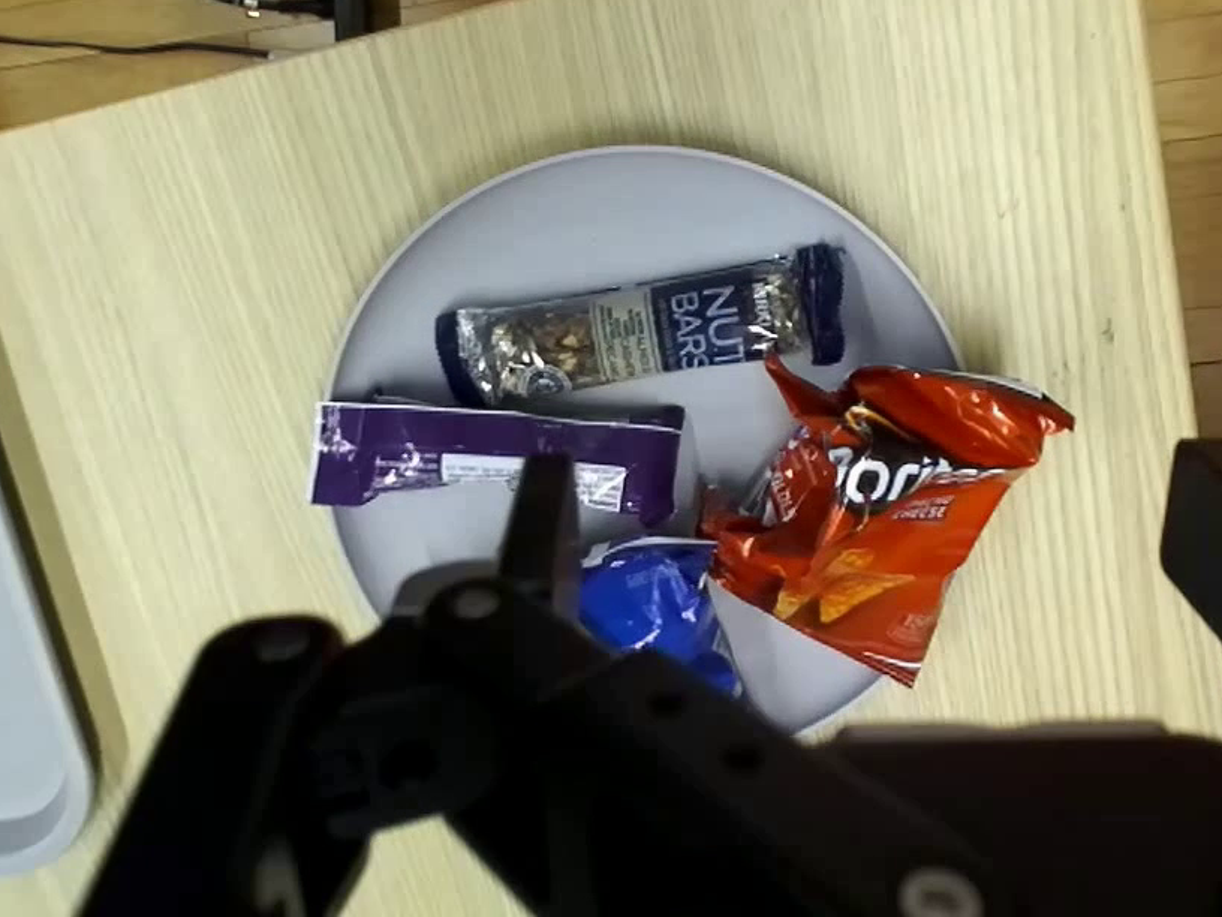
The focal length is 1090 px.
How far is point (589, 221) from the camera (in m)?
0.426
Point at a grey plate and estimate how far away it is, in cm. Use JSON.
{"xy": [601, 218], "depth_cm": 42.6}
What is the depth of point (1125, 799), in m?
0.086
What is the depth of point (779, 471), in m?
0.429
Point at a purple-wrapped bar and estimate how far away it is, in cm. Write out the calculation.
Position in the image: (394, 447)
Opposite edges: (314, 444), (676, 466)
Size in the image = √((676 - 314)² + (466 - 444)²) = 363 px
Real size ≈ 14.5 cm
Depth = focal length · real size / size in the image = 1090 · 14.5 / 363 = 43.5 cm
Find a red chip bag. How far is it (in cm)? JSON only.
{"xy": [854, 529], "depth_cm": 37.6}
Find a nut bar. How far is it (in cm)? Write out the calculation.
Position in the image: (727, 315)
Opposite edges: (440, 359), (840, 302)
Size in the image = √((840 - 440)² + (359 - 302)²) = 404 px
Real size ≈ 16.0 cm
Depth = focal length · real size / size in the image = 1090 · 16.0 / 404 = 43.2 cm
